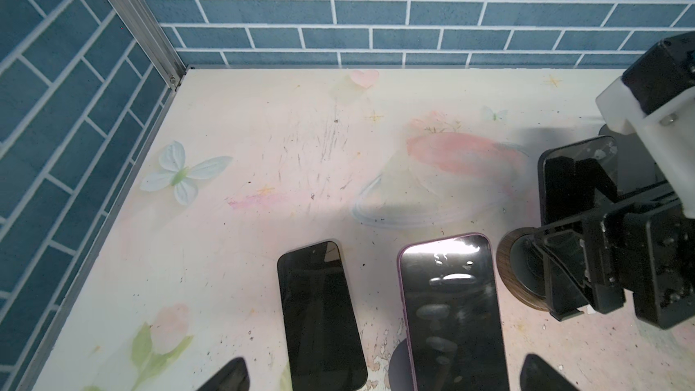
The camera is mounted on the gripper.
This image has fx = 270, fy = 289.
- Measuring the gap starting at the gripper and ending at the purple phone, which direction would the ruler point, from the camera's view, right or left?
Options: right | left
- right
- Pushing the phone stand @ (514, 272) rightward: does that bring it nearer the image centre?
Options: yes | no
- no
